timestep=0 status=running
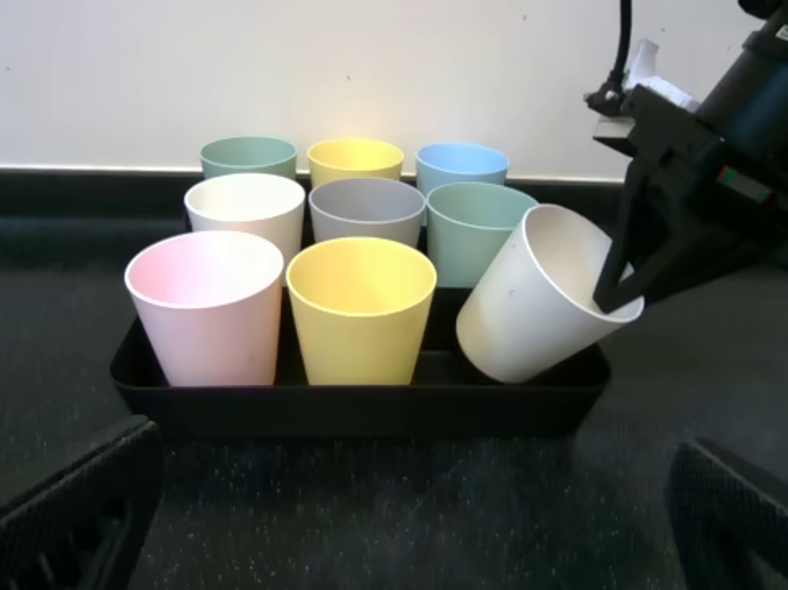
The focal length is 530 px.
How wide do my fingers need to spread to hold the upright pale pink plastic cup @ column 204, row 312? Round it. 7 cm
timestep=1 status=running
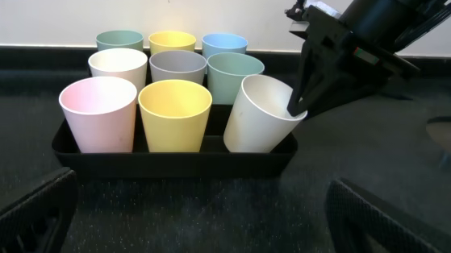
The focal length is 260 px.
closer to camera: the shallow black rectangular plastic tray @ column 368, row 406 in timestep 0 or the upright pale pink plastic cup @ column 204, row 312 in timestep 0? the upright pale pink plastic cup
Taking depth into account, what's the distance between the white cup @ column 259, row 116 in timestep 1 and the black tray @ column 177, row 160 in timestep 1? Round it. 9 cm
